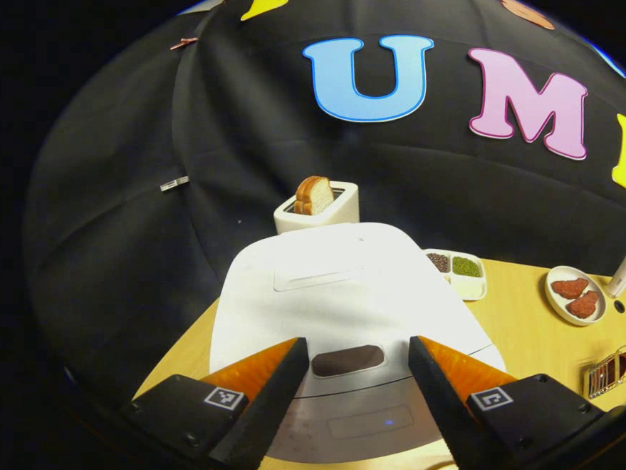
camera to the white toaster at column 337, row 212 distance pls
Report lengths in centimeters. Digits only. 42.6
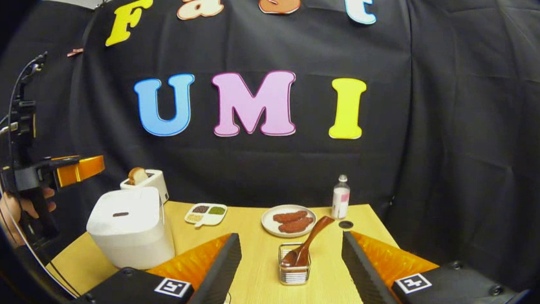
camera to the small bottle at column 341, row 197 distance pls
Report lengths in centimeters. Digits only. 68.6
